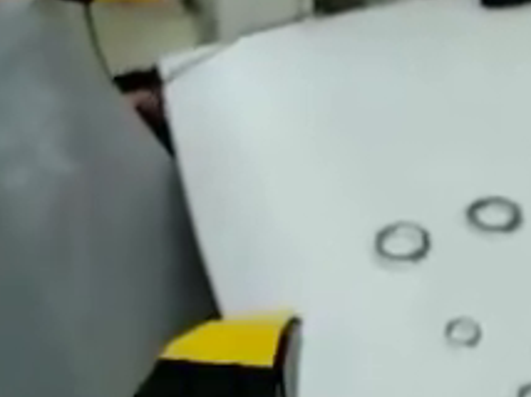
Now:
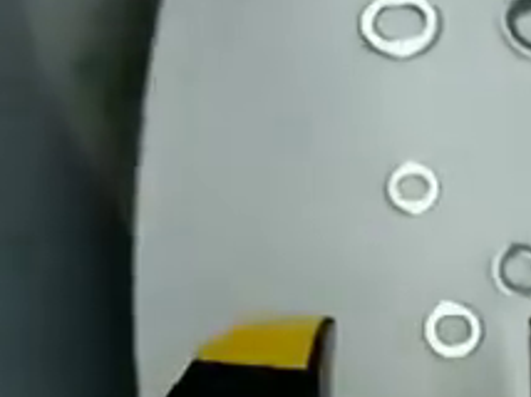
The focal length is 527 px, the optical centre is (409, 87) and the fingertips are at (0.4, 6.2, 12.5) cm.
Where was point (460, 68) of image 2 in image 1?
[453, 255]
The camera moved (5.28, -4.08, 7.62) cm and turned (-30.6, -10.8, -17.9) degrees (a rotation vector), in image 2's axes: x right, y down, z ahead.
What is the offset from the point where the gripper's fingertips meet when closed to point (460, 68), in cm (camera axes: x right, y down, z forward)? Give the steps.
In image 1: (453, 255)
Lens distortion: small
Corrected for the turn = (453, 255) rotated by (30.6, 10.8, 17.9) degrees = (544, -8)
Parallax in x = 544 − 460 = 84 px
Pixels from centre = 544 − 409 = 135 px
Depth = (focal length × move right − pixels from centre × move ahead) / parallax = (527 × 5.28 − 135 × 7.62) / 84 = (2782.56 − 1028.7) / 84 = 1753.86 / 84 = 20.9 cm
Right of the camera = (x − centre x) × depth / focal length = (460 − 409) × 20.9 / 527 = 2.0 cm
Down from the camera = (y − centre y) × depth / focal length = (68 − 87) × 20.9 / 527 = -0.8 cm
Offset = (right, down, depth) − fingertips = (2.0, -0.8, 20.9) − (0.4, 6.2, 12.5) = (1.6, -7.0, 8.4) cm
If I closed now, would that point be between the fingertips? no
